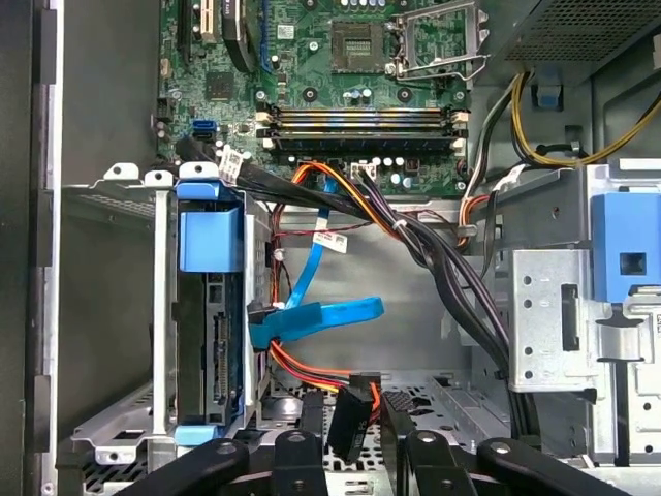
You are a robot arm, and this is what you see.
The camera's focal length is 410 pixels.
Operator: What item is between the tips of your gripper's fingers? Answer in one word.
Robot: Connector
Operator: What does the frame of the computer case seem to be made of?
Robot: It seems to be made of metal.
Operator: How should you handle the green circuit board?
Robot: Hold it only by its edges and avoid touching the chips or pressing on the board.
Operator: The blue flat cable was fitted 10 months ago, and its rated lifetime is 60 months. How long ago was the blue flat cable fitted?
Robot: The blue flat cable was fitted 10 months ago.
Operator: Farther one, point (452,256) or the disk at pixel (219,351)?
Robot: Point (452,256).
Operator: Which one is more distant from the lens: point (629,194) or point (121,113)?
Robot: Point (121,113).
